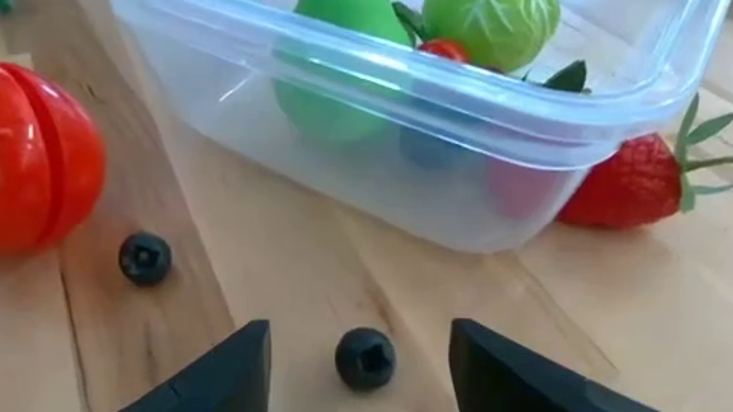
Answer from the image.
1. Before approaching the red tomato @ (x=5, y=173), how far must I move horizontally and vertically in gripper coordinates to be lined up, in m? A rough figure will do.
Left: 0.09 metres, up: 0.03 metres.
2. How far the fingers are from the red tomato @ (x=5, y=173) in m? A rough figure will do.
0.10 metres.
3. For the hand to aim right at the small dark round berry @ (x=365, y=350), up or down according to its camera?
Down.
